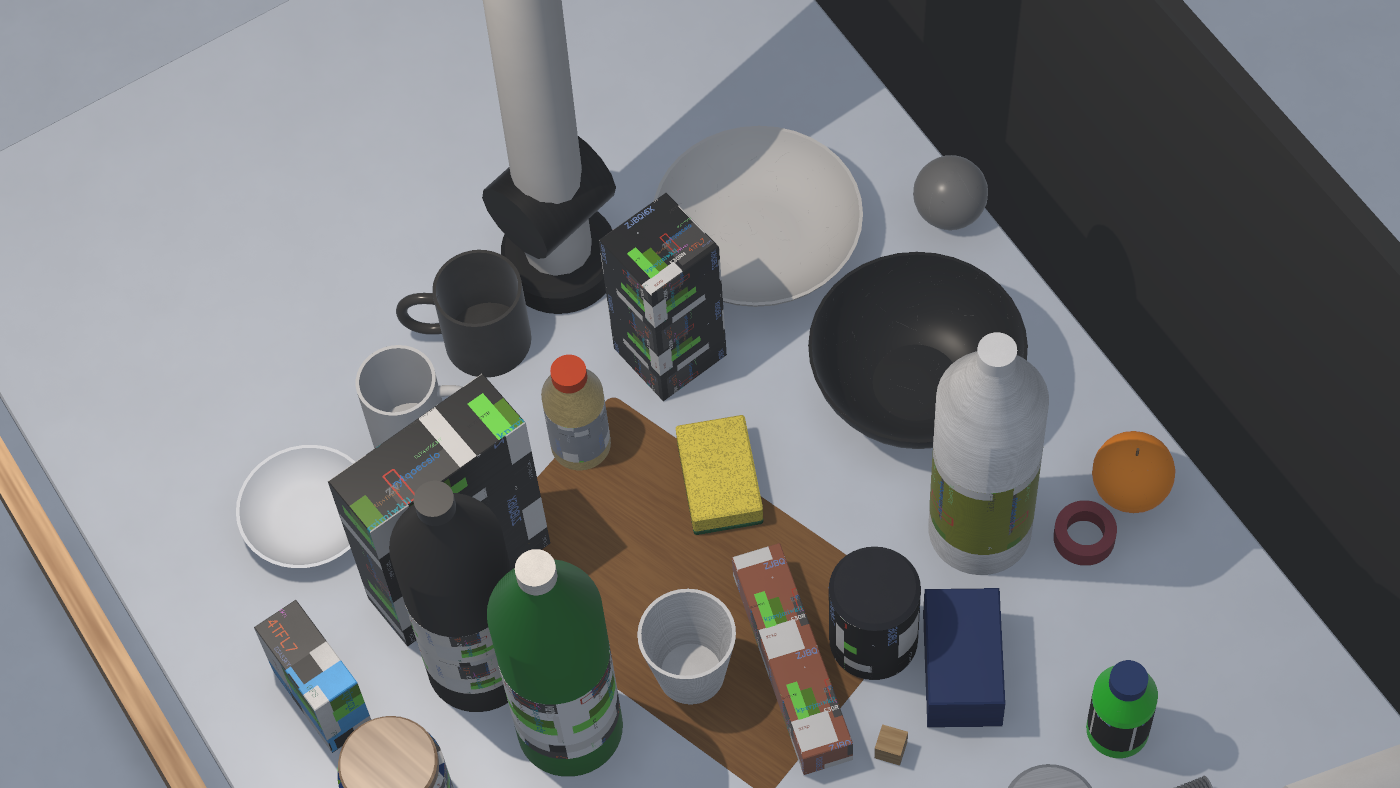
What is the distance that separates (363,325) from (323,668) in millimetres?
382

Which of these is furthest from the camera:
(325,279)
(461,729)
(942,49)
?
(942,49)

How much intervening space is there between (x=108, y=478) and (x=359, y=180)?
364 millimetres

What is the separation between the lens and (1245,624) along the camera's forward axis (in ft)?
7.937

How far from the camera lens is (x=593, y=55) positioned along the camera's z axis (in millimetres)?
2722

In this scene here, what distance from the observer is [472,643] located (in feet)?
7.511

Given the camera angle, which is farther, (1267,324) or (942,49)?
(942,49)

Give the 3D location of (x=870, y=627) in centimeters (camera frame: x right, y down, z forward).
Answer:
(13.6, 18.6, 231.5)

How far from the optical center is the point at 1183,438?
293.9cm

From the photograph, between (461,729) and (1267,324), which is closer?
(461,729)

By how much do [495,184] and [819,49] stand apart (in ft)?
1.312

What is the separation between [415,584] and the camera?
86.93 inches

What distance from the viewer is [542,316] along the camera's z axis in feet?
8.496

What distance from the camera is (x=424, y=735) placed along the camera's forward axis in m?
2.301

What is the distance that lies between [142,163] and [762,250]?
1.913 ft

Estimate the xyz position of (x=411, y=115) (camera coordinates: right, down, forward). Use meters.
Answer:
(-0.268, -0.259, 2.698)

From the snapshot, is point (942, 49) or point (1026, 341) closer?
point (1026, 341)

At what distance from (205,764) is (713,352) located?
94.1 centimetres

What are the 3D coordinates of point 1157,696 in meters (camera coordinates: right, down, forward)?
(0.364, 0.241, 2.311)

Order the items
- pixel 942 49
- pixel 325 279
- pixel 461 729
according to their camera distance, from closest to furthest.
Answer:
pixel 461 729
pixel 325 279
pixel 942 49

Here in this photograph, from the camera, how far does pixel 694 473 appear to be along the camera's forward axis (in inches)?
97.43

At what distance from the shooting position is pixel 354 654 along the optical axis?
244.1 cm

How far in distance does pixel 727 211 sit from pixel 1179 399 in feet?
1.813
